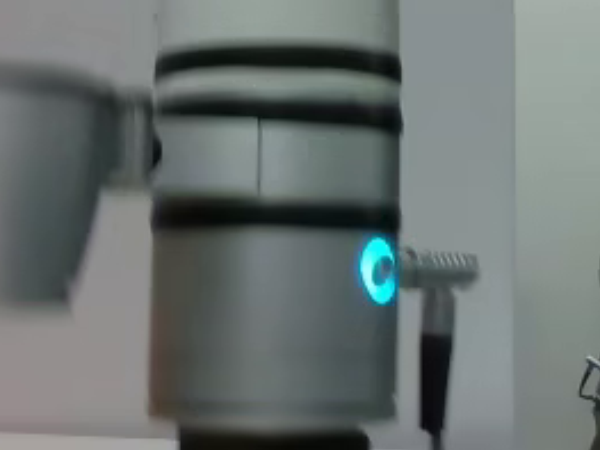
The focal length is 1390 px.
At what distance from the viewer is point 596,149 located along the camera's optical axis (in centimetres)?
251.5

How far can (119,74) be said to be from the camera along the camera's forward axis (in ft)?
2.80

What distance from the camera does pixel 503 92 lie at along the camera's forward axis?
811 millimetres

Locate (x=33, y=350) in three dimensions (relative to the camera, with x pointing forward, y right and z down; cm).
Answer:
(88.9, -16.8, 7.9)

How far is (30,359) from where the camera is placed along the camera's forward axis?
0.89m

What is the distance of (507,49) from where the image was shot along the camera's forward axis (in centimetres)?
80.4

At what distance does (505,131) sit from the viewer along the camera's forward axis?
813 millimetres

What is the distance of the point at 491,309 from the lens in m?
0.83

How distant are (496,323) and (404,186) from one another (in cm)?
9.8

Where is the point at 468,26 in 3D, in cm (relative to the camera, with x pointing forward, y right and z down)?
(80.9, 9.9, -11.7)

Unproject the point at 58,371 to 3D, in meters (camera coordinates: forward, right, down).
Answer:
(0.888, -0.152, 0.091)

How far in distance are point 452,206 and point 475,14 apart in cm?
11.5

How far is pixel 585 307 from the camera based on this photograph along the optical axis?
2.57 metres

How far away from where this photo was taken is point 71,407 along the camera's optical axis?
2.919ft
